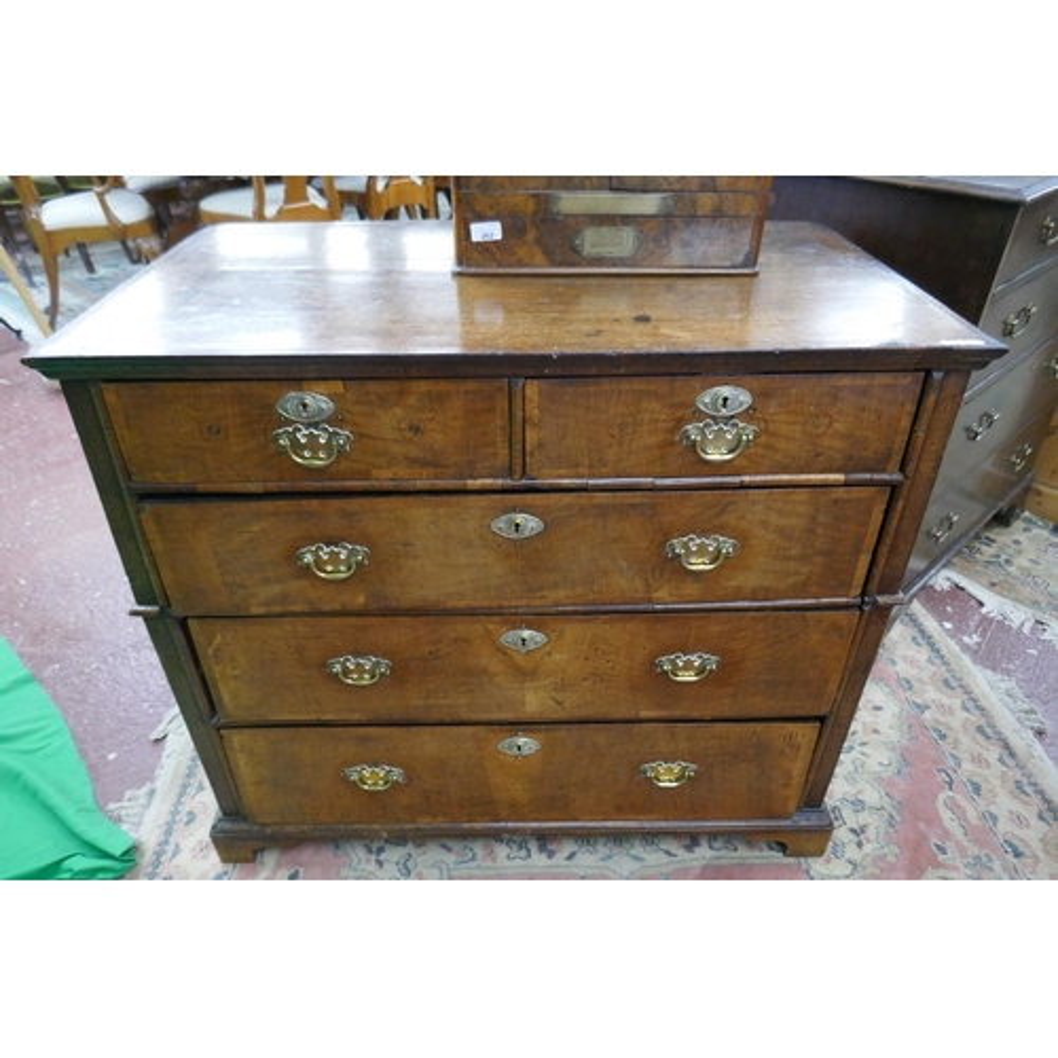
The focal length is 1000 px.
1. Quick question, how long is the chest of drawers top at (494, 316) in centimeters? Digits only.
106.5
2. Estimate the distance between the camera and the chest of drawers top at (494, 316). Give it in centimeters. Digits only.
111.5
